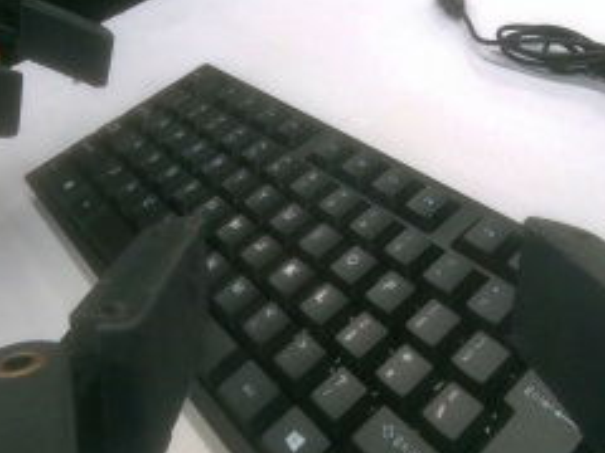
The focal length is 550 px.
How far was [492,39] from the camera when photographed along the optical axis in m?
0.313

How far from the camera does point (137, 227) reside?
248 mm

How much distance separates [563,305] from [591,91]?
234mm

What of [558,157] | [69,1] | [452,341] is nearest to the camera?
[452,341]

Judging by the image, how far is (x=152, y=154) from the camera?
0.282 metres

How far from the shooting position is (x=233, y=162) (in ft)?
0.879

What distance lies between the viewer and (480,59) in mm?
319

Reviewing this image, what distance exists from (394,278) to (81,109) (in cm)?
27.5

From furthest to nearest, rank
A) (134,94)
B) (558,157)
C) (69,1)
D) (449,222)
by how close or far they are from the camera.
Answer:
(69,1)
(134,94)
(558,157)
(449,222)

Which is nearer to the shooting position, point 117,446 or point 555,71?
point 117,446

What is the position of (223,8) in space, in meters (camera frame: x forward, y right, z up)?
(0.444, -0.064, 0.178)

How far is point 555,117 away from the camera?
0.884ft

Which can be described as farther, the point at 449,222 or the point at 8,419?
the point at 449,222

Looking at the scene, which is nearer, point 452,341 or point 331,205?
point 452,341

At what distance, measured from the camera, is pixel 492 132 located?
27.2 cm

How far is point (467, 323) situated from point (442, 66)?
0.192 meters

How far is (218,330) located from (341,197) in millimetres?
74

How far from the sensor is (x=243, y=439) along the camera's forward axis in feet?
0.561

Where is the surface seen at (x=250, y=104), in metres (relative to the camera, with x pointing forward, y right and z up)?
(0.292, -0.027, 0.065)

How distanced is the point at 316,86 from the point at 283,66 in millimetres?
39

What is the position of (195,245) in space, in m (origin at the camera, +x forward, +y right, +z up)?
(0.091, -0.018, -0.003)

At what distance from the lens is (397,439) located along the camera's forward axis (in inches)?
6.15

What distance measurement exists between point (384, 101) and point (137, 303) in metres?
0.259
